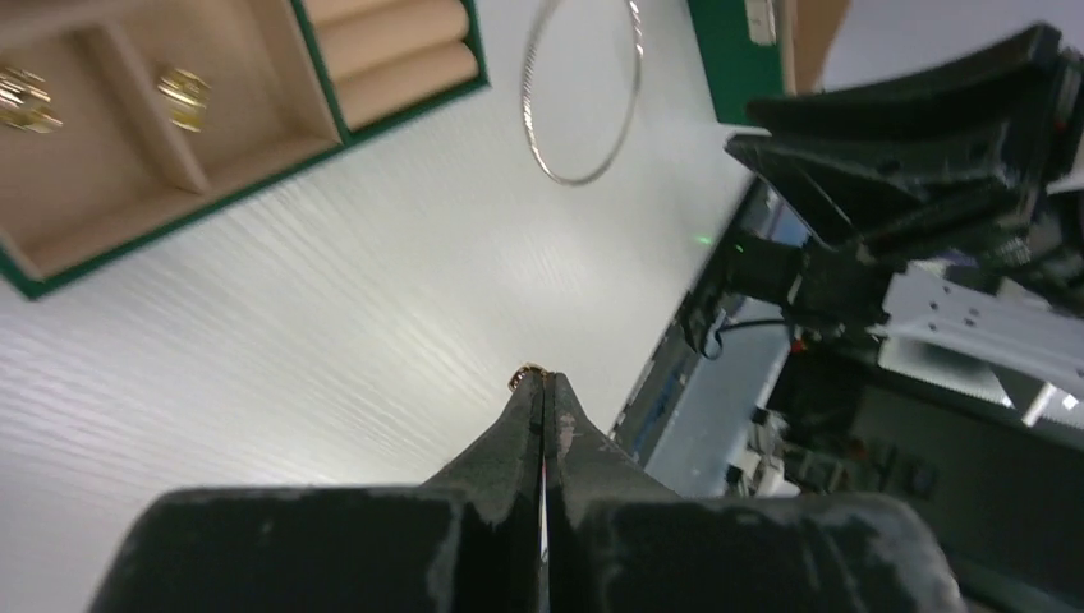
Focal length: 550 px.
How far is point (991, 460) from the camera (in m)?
2.784
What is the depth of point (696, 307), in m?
0.532
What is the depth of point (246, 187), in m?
0.151
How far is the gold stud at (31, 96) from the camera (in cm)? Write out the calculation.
Physical size ≈ 1.2 cm
Endpoints: (31, 73), (31, 130)
Size in pixels = 130 − 73 = 57 px
Depth = focal length × physical size ÷ size in pixels = 550 × 1.2 ÷ 57 = 11.6 cm
